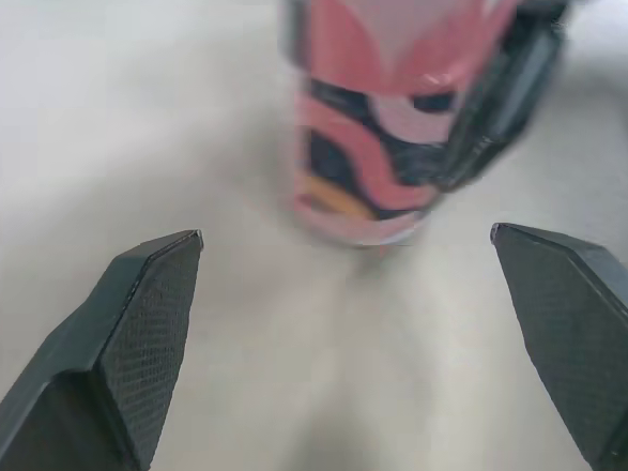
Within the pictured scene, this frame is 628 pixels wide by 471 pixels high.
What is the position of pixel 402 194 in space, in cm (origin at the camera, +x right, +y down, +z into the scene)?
(2.9, -1.3, 13.6)

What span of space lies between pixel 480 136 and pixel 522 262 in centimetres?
5.4

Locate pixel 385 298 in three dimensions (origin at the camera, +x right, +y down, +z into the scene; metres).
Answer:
(0.026, 0.023, 0.153)

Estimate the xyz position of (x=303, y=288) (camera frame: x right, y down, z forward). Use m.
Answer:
(-0.004, 0.019, 0.154)

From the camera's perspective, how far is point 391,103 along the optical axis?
0.111 meters

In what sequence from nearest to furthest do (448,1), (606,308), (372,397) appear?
(606,308)
(448,1)
(372,397)

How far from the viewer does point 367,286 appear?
0.156m

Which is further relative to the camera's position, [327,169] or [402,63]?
[327,169]

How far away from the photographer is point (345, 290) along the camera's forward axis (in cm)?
15.4

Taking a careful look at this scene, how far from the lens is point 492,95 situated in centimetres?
13.2

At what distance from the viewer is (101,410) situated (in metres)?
0.059

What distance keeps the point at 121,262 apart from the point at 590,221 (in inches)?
7.40

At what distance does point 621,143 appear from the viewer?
220 millimetres

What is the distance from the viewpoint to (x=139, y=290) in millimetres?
68

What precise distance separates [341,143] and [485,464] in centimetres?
9.8

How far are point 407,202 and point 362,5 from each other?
0.064 meters

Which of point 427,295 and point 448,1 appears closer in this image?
point 448,1

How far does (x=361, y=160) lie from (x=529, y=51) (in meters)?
0.069

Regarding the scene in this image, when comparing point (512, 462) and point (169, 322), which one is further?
point (512, 462)

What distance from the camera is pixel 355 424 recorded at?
0.123 meters

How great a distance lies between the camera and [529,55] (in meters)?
0.137

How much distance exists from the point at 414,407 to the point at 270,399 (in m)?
0.043

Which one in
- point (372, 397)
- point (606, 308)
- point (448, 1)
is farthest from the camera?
point (372, 397)
